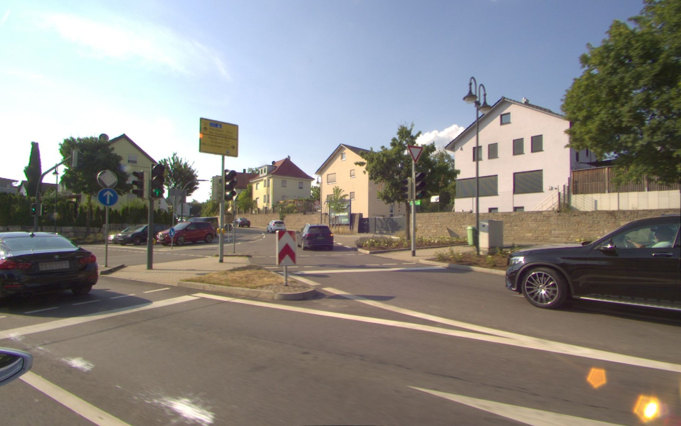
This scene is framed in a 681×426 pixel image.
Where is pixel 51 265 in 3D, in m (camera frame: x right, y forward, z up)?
(-5.41, 6.52, -0.83)

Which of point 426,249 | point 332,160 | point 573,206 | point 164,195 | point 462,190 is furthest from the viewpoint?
point 332,160

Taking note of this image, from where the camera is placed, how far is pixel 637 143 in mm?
9347

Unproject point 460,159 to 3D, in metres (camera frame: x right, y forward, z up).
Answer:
(11.90, 34.65, 5.76)

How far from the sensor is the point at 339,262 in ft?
43.6

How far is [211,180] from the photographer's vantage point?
41.4 m

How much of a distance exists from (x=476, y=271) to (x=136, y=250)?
18796 millimetres

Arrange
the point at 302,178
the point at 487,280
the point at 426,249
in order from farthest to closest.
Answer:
the point at 302,178
the point at 426,249
the point at 487,280

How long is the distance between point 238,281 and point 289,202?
52.7m

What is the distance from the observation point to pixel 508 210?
102 feet

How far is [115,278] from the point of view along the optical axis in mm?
9926

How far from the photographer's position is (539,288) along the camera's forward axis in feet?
20.5

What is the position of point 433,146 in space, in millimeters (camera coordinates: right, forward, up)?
(5085, 19139, 3839)

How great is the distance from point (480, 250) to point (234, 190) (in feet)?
36.3

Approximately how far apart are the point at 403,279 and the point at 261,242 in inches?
719

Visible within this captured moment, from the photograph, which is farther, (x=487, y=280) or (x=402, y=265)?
(x=402, y=265)

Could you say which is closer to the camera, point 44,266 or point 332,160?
point 44,266

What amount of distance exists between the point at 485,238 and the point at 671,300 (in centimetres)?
893

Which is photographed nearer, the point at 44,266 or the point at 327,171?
the point at 44,266

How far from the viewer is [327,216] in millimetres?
42851

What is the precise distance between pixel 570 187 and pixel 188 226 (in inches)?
1116

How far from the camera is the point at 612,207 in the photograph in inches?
934

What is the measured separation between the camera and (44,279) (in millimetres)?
6352
